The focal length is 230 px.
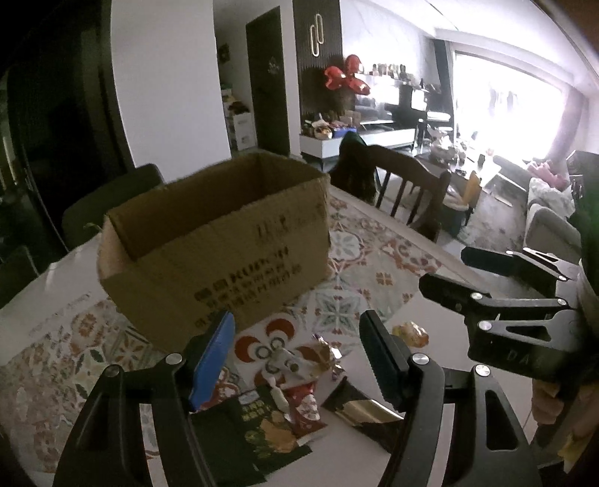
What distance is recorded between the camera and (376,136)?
98.13 inches

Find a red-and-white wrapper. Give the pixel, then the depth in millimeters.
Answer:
(305, 405), 181 millimeters

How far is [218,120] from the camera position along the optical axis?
1158 millimetres

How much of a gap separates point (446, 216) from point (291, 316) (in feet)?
5.411

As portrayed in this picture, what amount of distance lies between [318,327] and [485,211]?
2.505m

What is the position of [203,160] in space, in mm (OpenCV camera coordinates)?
(-575, -578, 1255)

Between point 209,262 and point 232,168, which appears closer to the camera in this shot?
point 209,262

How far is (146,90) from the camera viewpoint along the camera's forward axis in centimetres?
78.7

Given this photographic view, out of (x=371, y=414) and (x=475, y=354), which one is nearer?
(x=475, y=354)

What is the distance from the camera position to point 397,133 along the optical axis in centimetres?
270.1

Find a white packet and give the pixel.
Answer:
(288, 365)

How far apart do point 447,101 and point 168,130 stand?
15.125 ft

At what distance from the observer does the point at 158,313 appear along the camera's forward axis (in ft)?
0.561

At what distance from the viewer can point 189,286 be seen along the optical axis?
0.589ft

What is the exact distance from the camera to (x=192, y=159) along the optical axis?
3.952 feet

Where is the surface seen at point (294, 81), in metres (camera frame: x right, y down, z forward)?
(-0.026, -1.900, 2.008)

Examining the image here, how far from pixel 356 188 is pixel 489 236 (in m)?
1.634

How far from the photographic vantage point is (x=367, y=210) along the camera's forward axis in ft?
1.459

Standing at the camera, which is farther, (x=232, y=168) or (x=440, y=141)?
(x=440, y=141)
